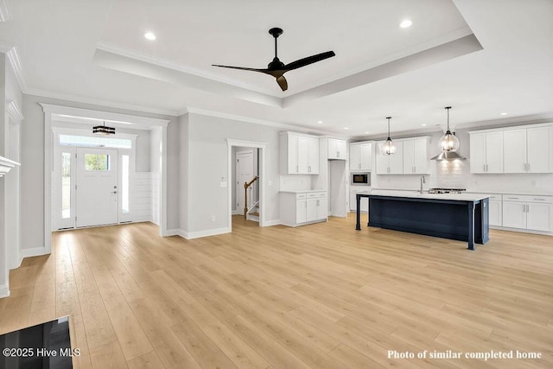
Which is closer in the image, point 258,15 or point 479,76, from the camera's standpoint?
point 258,15

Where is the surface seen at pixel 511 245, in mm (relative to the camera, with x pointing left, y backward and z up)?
(-4494, -5137, -1171)

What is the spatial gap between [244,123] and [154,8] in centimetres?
401

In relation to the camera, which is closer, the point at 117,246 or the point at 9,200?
the point at 9,200

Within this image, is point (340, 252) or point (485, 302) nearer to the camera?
point (485, 302)

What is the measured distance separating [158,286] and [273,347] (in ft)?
6.01

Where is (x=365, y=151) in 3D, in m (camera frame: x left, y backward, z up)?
(-3.12, -9.38, 1.14)

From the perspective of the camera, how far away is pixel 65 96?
4711mm

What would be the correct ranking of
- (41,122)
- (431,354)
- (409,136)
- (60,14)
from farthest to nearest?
1. (409,136)
2. (41,122)
3. (60,14)
4. (431,354)

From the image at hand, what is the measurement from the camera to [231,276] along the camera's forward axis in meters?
3.62

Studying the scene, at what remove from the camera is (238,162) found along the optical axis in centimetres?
991

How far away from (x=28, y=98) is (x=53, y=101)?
12.6 inches

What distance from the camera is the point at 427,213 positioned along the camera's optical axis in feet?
19.5

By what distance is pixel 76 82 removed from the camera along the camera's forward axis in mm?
4141

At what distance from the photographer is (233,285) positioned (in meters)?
3.31

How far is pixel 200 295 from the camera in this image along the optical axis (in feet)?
9.92

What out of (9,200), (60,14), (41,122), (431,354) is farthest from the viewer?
(41,122)

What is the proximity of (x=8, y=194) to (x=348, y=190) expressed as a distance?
8.56 metres

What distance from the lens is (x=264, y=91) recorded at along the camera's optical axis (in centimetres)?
521

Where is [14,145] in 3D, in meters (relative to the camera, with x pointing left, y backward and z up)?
(3.76, -3.86, 0.56)

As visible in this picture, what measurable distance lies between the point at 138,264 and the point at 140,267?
0.63 ft

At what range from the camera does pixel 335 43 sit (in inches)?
135

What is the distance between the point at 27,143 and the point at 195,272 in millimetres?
3571
